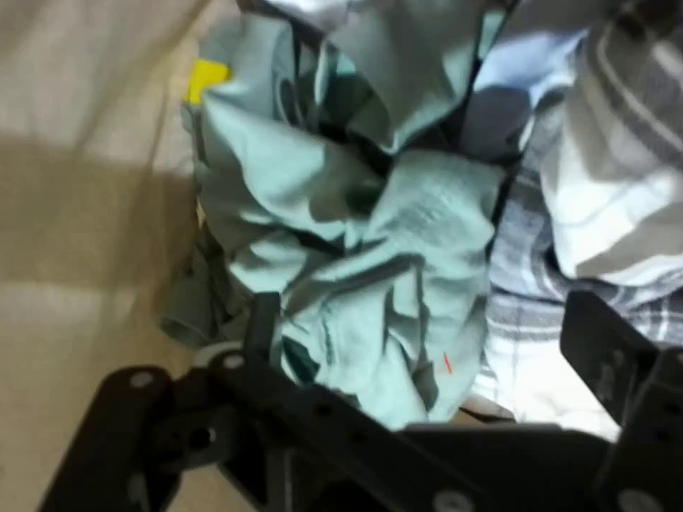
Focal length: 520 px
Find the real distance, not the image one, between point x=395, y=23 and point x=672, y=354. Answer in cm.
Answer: 12.0
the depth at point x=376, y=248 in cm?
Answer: 16.4
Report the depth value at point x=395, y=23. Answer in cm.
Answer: 16.4
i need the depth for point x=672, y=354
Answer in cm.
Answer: 12.1
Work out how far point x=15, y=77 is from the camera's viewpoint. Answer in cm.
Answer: 12.6
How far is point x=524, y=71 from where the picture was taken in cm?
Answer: 15.9
